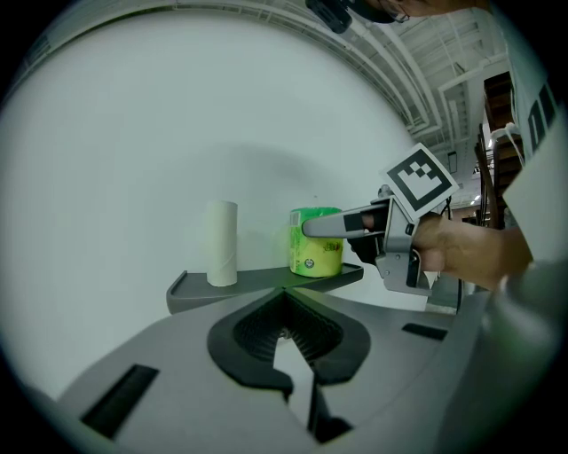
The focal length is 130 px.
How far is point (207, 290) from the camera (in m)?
0.125
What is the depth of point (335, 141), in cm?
33.6
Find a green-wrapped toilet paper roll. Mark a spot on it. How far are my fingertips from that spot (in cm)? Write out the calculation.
Where the fingertips would meet: at (292, 286), depth: about 11.0 cm
Green-wrapped toilet paper roll: at (314, 257), depth: about 18.6 cm
Forward = object depth - fingertip depth = 18.6 - 11.0 = 7.6 cm
Right of the fingertips: about 3.7 cm
Down from the fingertips: about -0.7 cm
Distance = sqrt(forward^2 + right^2 + down^2) = sqrt(7.6^2 + 3.7^2 + (-0.7)^2) = 8.5 cm
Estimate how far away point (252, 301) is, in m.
0.080
